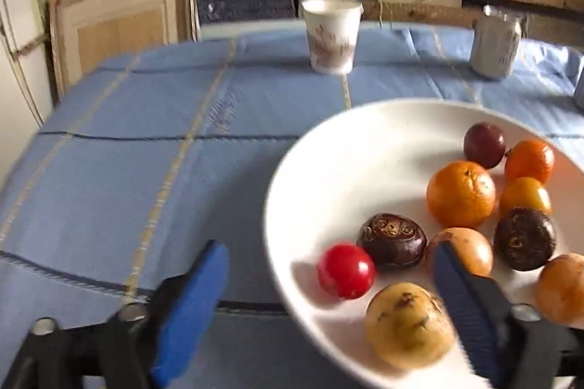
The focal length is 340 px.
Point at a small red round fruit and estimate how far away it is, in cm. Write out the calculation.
Position in the image: (346, 270)
Edge pixels: (325, 292), (365, 252)
Span in pixels = sqrt((365 - 325)^2 + (292 - 252)^2) = 57 px
Real span ≈ 3.0 cm
Distance = focal length * real span / span in pixels = 340 * 3.0 / 57 = 17.9 cm
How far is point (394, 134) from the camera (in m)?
0.283
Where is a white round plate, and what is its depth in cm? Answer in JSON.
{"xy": [334, 155], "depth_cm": 25.3}
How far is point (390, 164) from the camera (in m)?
0.268
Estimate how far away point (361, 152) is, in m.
0.266
